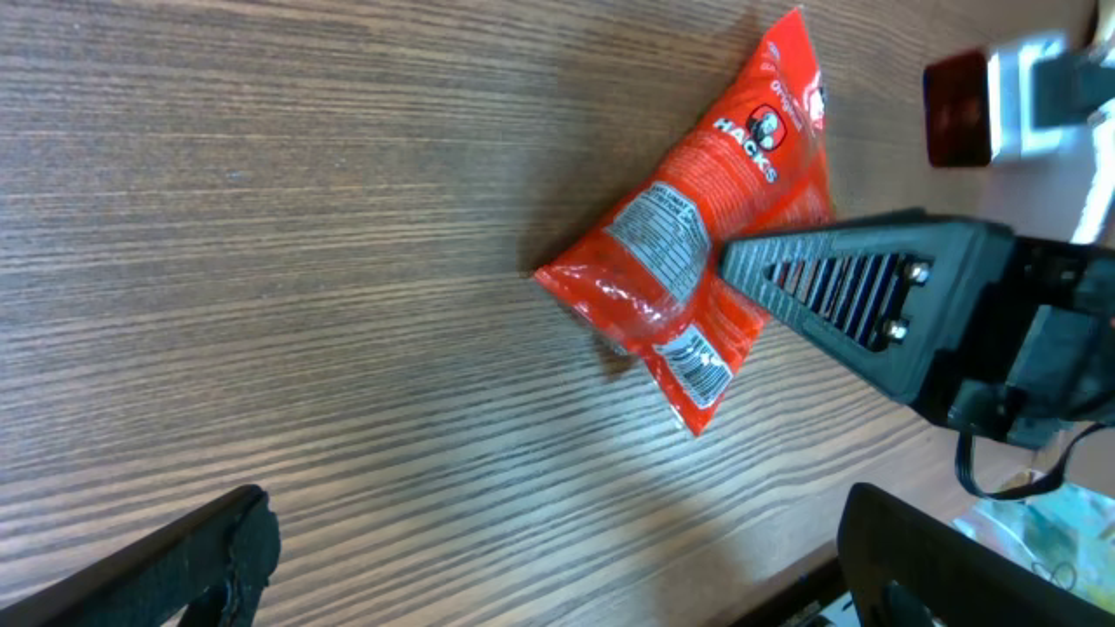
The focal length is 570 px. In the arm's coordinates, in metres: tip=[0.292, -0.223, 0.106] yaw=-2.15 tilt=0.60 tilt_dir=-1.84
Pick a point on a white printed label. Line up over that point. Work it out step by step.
White printed label: at (659, 232)
Where the gripper would land: (364, 329)
Gap right in the picture ≈ 0.107 m
Gap up in the picture ≈ 0.030 m
Picture right, in the arm's axes = (cos(yaw), sin(yaw)) = (cos(-2.15), sin(-2.15)) = (-0.547, -0.837)
Picture up, in the arm's axes = (-sin(yaw), cos(yaw)) = (0.837, -0.547)
Move = gap right × picture right + gap up × picture up = 0.107 × (-0.547, -0.837) + 0.030 × (0.837, -0.547) = (-0.033, -0.106) m
New position = tip + move = (0.292, -0.223) + (-0.033, -0.106) = (0.259, -0.329) m
Distance to move = √((-0.033)² + (-0.106)²) = 0.111 m
Already lined up (within 0.02 m)? 0.111 ≥ 0.02, so no
